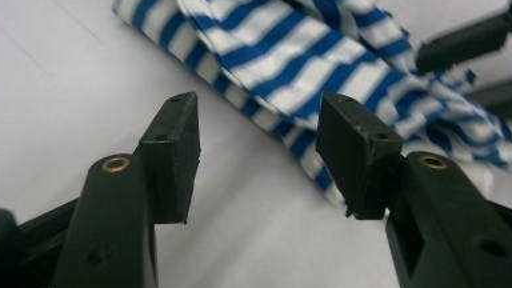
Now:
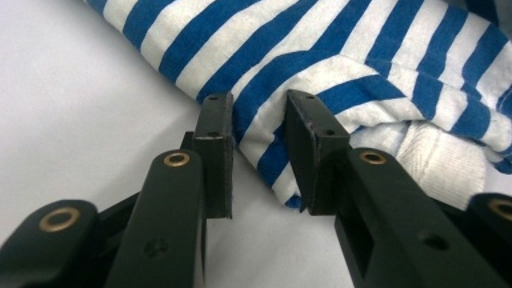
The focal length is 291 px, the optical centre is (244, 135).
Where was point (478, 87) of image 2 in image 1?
hidden
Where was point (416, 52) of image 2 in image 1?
hidden
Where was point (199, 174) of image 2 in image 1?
on the gripper
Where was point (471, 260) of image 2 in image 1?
on the gripper
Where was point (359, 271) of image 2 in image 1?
on the gripper
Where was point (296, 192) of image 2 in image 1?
on the gripper
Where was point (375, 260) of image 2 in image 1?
on the gripper
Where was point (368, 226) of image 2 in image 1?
on the gripper
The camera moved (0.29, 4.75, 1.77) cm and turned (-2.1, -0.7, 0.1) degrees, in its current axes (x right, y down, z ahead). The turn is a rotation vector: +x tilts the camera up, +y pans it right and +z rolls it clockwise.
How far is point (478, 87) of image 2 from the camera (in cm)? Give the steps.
Match in image 1: hidden, so can't triangulate
Depth by eye ≈ 10.8 cm
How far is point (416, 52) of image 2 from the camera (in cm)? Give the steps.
Match in image 1: hidden, so can't triangulate
Depth by eye ≈ 10.7 cm
